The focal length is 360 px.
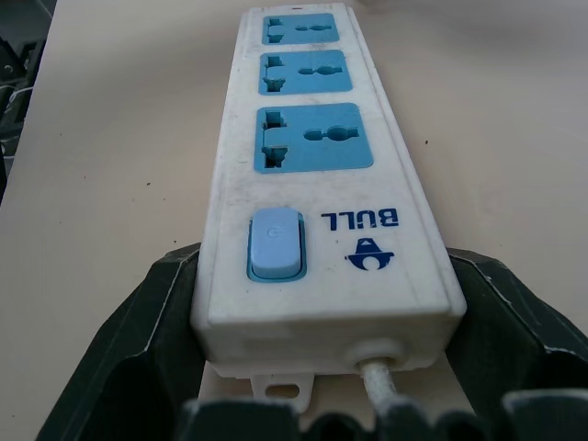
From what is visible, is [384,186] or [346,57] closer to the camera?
[384,186]

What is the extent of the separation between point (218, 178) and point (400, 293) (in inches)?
2.13

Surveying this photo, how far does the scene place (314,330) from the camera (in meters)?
0.071

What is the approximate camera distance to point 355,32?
0.154m

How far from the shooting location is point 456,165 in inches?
5.75

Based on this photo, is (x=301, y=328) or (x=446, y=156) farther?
(x=446, y=156)

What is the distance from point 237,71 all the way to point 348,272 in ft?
0.316

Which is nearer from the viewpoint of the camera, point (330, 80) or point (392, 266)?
point (392, 266)

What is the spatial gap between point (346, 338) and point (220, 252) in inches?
1.25

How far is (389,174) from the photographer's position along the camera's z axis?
0.093 metres

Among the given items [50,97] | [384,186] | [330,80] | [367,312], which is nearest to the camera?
[367,312]

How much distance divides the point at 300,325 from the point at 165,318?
2.5 cm

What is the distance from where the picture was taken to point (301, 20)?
163mm

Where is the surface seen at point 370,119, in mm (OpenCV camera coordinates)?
(25, -31, 110)

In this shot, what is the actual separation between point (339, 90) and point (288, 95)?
17mm

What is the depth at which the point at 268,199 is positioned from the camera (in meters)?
0.089

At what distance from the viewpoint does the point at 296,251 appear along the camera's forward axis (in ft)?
0.244

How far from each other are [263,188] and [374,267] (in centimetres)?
3.4

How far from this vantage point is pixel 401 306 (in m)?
0.068

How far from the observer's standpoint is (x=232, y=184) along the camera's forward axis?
0.308 feet

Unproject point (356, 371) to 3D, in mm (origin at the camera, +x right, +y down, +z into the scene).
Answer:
(15, 34, 81)

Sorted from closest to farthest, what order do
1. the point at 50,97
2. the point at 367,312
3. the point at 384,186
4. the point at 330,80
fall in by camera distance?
the point at 367,312 < the point at 384,186 < the point at 330,80 < the point at 50,97

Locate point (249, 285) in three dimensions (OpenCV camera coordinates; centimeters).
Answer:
(-0.8, 1.3, 7.3)
